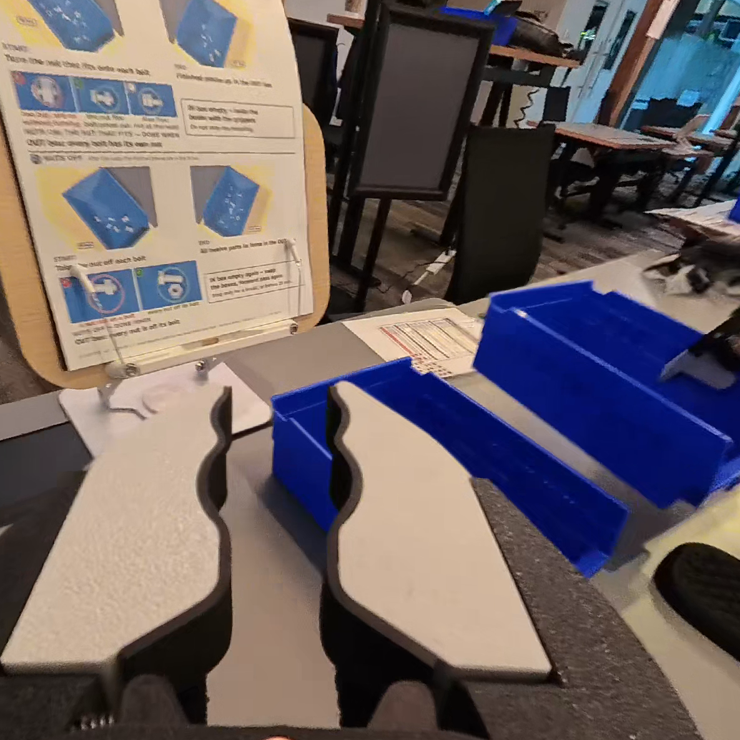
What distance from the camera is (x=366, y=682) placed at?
7.0 centimetres

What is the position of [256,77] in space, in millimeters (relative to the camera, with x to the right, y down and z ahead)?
(-113, -270, 488)

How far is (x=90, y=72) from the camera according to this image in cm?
37.5

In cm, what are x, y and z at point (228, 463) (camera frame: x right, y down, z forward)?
(-16.4, 10.7, 54.2)

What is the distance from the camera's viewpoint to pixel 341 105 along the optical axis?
11.872 ft

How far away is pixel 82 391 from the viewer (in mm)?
565

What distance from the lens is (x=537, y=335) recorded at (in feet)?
2.016

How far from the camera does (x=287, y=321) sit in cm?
55.0

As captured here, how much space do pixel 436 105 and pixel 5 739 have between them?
1.181 meters

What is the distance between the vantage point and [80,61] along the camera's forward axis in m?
0.369

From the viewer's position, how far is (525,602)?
7.4 centimetres

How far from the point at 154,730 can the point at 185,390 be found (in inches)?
23.98

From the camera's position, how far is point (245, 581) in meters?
0.426

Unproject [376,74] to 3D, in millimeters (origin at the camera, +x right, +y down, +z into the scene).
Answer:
(-6, -525, 983)
